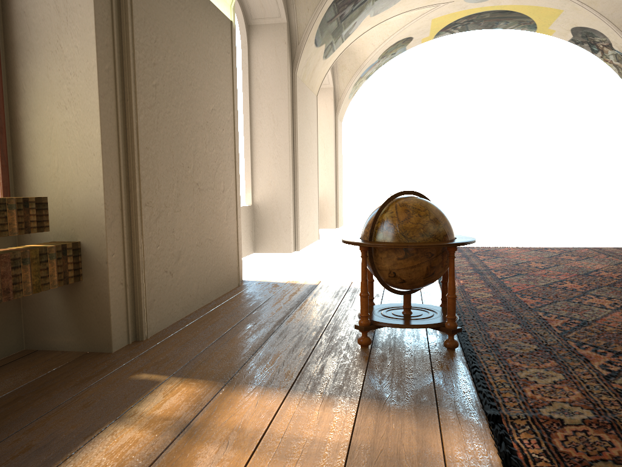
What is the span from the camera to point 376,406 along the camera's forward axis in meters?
3.64

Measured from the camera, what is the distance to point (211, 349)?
4.99 m

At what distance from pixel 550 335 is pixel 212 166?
4585 millimetres

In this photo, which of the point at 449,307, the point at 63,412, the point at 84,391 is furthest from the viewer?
the point at 449,307

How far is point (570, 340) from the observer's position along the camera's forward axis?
5021 mm

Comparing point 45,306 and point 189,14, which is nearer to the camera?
point 45,306

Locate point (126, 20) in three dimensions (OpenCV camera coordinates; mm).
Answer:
(-1730, -2098, 5053)

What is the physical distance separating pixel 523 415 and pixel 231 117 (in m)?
6.07

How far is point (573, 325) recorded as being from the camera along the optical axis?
558 centimetres

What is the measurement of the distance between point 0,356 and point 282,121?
28.7ft

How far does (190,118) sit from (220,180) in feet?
4.04

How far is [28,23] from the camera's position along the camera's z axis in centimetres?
477

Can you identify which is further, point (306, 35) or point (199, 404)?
point (306, 35)

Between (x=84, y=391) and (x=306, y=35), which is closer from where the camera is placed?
(x=84, y=391)

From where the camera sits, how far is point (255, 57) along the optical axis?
1235 cm

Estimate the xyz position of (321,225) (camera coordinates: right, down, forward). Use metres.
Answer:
(0.40, -0.72, 20.45)

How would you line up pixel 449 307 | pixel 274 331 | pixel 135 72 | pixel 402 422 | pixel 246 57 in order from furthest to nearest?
pixel 246 57
pixel 274 331
pixel 135 72
pixel 449 307
pixel 402 422

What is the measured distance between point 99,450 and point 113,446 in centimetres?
7

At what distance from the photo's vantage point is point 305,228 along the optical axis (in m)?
13.9

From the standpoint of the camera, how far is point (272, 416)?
3491 millimetres

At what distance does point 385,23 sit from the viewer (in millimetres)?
17756

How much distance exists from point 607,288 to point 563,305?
1.52 m

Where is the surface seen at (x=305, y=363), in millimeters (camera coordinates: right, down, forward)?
(-44, 1017, 4604)
